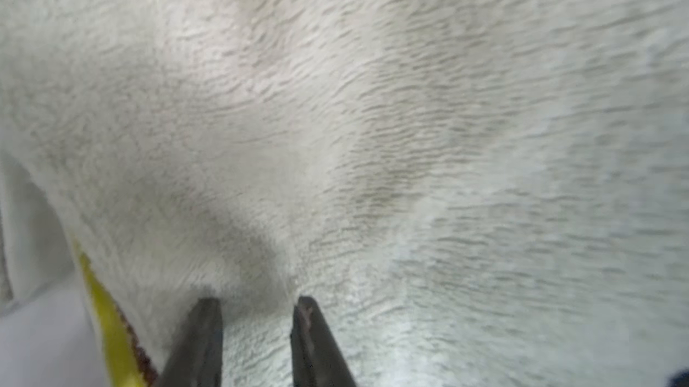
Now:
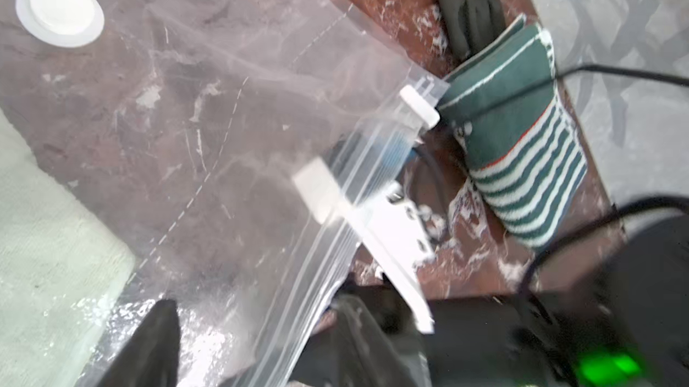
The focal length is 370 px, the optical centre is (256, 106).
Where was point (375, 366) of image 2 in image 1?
on the gripper
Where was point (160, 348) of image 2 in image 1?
on the gripper
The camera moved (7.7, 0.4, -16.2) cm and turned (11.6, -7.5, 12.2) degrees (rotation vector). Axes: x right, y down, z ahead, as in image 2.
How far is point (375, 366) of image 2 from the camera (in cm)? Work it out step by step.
Same point in image 1: it moves with the camera, so can't triangulate
Depth ≈ 7.0 cm
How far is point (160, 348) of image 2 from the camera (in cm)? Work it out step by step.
Same point in image 1: it moves with the camera, so can't triangulate
Depth ≈ 7.8 cm
